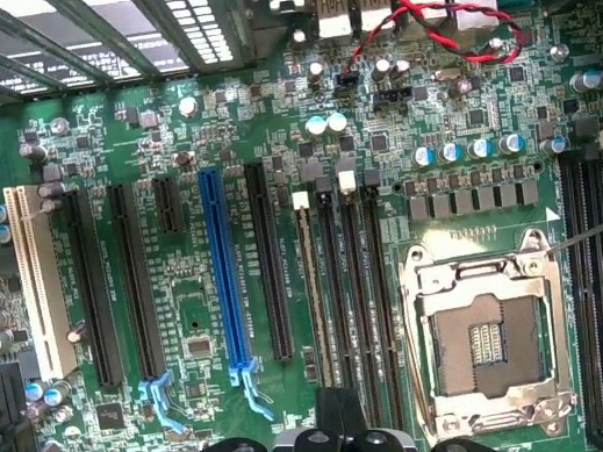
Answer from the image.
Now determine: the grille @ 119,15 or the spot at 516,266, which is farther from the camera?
spot at 516,266
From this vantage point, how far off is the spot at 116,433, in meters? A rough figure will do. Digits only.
0.22
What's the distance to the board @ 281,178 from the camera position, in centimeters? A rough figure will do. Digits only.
21
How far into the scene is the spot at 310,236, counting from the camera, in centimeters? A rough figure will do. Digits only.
21
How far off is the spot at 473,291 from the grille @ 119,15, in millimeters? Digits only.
181
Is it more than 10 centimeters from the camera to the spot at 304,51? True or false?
True
